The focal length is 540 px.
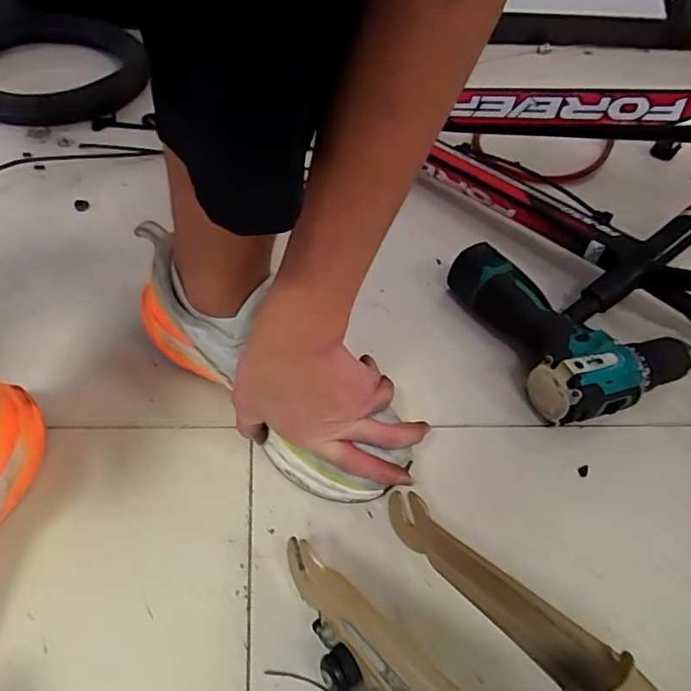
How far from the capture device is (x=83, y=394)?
455 millimetres

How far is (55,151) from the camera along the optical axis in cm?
68.5

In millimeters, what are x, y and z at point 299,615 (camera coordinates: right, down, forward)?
(-33, 188, 359)

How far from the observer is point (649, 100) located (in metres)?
0.620

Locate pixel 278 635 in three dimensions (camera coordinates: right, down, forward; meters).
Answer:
(-0.047, 0.199, 0.350)

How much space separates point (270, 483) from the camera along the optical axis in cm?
42.0

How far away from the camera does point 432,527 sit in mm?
370

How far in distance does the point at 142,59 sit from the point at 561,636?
861mm

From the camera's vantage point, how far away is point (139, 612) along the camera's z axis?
34.8cm

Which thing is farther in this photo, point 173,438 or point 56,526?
point 173,438

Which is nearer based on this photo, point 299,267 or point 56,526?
point 299,267

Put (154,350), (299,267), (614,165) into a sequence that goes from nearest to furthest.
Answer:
(299,267), (154,350), (614,165)

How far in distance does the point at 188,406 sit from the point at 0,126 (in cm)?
51.5

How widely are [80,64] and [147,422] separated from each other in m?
0.634

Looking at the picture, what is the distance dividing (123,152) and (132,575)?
545 millimetres

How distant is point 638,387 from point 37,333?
0.546 m

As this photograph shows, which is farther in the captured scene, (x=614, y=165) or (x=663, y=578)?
(x=614, y=165)

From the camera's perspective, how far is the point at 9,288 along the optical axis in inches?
20.37

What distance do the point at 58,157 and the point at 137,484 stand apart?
480 millimetres

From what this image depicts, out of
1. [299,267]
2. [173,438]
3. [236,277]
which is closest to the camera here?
[299,267]

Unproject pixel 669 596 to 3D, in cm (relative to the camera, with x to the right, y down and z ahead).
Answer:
(23.4, 18.4, 40.2)

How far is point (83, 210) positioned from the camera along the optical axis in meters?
0.607

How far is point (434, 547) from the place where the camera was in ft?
1.215
